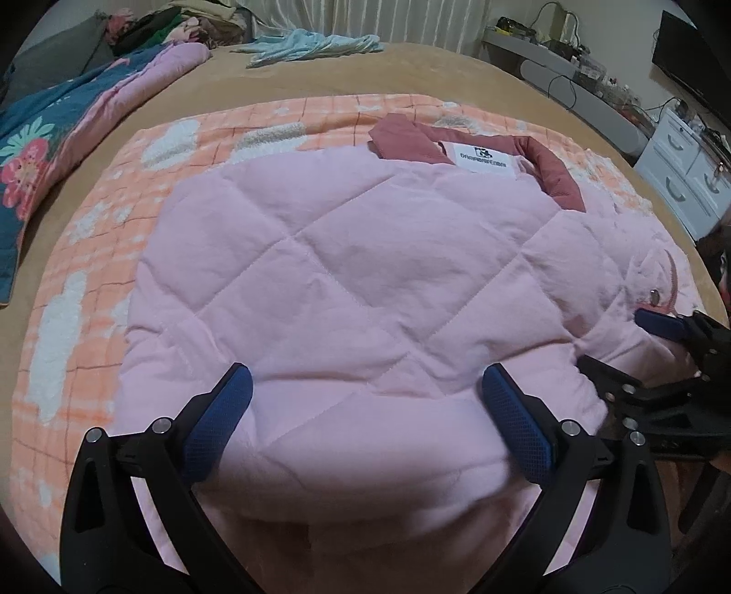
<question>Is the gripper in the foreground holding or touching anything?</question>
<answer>Its open fingers are at the near part of the pink quilted jacket, but I can't tell if they're touching it.</answer>
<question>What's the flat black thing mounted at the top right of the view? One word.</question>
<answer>TV</answer>
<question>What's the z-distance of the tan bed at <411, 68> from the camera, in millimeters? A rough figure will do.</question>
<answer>565 mm</answer>
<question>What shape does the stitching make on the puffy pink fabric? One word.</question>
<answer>Diamond</answer>
